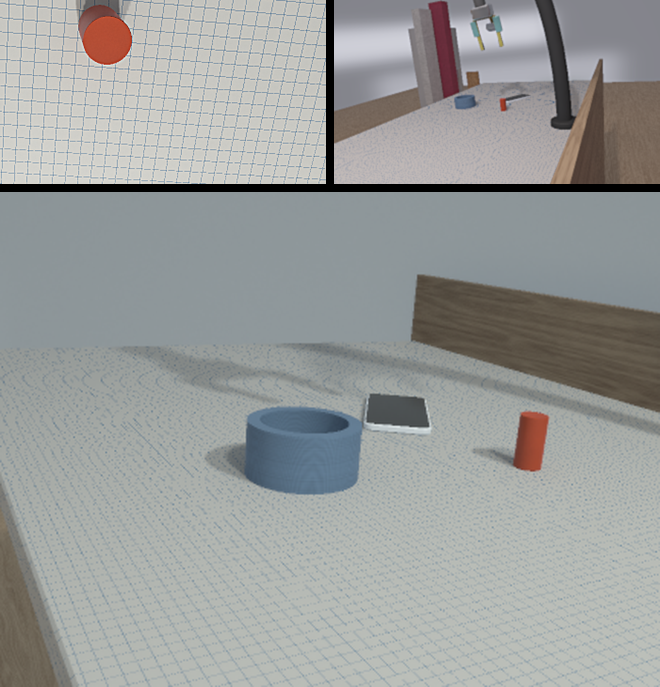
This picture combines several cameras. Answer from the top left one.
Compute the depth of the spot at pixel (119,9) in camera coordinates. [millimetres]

332

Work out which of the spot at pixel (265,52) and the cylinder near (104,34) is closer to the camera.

cylinder near (104,34)

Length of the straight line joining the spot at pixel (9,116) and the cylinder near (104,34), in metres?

0.098

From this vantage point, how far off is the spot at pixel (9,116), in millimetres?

336

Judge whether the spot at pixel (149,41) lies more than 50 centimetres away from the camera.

No.

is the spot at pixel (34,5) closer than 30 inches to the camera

Yes.

